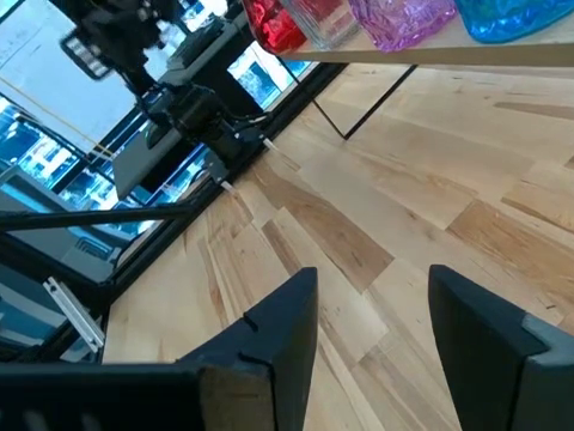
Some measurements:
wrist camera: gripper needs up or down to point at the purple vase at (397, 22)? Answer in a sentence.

In the gripper's camera frame, the direction toward the purple vase at (397, 22) is up.

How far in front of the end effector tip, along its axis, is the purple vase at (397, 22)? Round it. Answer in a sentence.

The along-axis distance from the fingertips to the purple vase at (397, 22) works out to 15 cm.

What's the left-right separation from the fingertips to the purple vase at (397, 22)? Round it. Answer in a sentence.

The off-center distance of the purple vase at (397, 22) from the gripper centerline is 2 cm to the right.

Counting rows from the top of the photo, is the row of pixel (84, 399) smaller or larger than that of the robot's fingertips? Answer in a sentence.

The row number is larger for pixel (84, 399).

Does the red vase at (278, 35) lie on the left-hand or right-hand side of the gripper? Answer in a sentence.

Horizontally, the red vase at (278, 35) is offset from the gripper to the left.

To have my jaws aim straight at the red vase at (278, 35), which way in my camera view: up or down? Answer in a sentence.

To line up on the red vase at (278, 35), the camera view shows the gripper should go up.

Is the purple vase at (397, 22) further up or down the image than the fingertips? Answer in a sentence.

The purple vase at (397, 22) is further up in the image.

